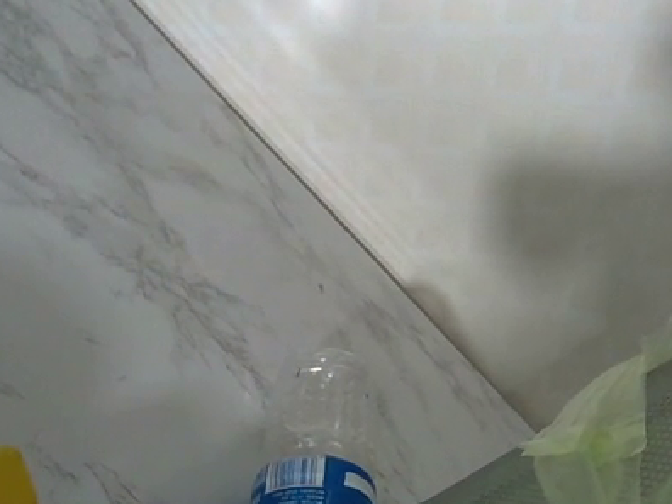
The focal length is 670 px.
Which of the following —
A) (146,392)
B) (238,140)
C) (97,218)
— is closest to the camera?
(146,392)

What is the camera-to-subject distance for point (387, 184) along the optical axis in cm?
57.0

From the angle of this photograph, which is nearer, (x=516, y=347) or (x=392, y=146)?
(x=392, y=146)

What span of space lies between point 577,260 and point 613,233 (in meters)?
0.037

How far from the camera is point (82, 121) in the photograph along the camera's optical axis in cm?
43.2

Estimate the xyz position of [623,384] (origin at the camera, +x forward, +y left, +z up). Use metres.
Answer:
(0.280, -0.124, -0.057)

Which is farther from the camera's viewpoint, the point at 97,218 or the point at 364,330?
the point at 364,330

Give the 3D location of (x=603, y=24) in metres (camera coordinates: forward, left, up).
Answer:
(0.464, -0.188, 0.160)

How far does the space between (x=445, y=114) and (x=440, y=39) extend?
5.7 centimetres

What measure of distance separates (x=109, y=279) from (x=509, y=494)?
239mm

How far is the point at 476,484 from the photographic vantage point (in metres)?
0.325

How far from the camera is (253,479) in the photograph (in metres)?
0.363

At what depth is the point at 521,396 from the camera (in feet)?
2.066

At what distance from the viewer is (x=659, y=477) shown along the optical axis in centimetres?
22.1

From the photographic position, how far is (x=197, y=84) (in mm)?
554

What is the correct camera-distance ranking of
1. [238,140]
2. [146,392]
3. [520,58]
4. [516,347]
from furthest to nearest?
[516,347] > [238,140] > [520,58] > [146,392]

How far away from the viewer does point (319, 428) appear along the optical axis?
1.119ft

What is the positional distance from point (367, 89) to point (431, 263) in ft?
0.536

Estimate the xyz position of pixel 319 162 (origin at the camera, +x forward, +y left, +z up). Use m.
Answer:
(0.580, 0.013, 0.077)

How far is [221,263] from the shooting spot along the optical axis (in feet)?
1.472

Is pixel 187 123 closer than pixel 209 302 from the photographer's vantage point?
No

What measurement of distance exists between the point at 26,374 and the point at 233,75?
33.6 cm

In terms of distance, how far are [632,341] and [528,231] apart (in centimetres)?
13.9
